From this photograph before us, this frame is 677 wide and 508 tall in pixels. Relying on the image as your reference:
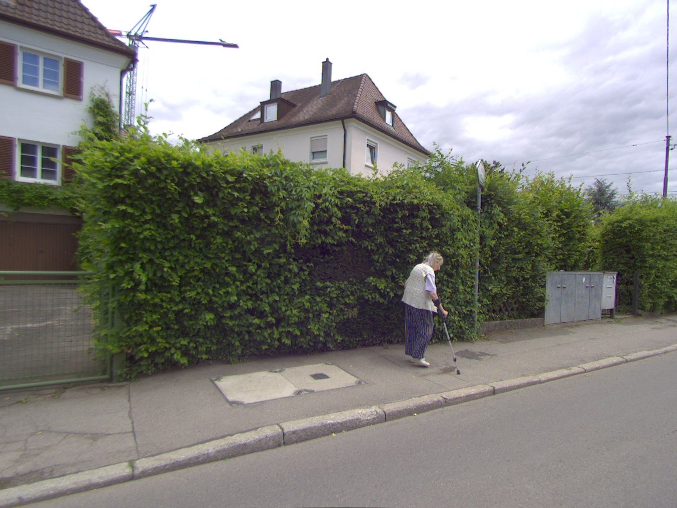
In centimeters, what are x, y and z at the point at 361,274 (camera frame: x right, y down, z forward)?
(34, 30, 613)

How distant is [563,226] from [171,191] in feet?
28.1

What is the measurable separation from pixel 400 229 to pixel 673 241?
10.1m

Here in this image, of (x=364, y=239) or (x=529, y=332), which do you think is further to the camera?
(x=529, y=332)

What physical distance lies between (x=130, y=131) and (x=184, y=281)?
1.69m

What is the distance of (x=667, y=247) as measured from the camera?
11624 millimetres

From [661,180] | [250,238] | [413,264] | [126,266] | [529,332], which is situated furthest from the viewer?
[661,180]

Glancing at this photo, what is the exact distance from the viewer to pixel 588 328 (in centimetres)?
847

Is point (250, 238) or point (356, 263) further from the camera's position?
point (356, 263)

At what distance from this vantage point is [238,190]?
16.8 feet

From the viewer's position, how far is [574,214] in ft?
31.9

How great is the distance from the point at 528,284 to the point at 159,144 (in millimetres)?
7208

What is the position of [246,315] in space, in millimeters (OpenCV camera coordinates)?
(-1176, 755, 5336)

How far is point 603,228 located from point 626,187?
4.02 ft

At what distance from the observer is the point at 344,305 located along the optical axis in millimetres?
6017

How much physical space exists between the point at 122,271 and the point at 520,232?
7033 millimetres

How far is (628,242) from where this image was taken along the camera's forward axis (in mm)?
11061

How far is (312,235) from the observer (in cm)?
564

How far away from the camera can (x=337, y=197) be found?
5.69 m

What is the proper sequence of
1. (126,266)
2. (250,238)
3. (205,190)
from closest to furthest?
(126,266)
(205,190)
(250,238)

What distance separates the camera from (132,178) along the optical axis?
4491 mm

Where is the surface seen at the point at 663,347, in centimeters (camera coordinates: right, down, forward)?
(582, 161, 735)

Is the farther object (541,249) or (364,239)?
(541,249)
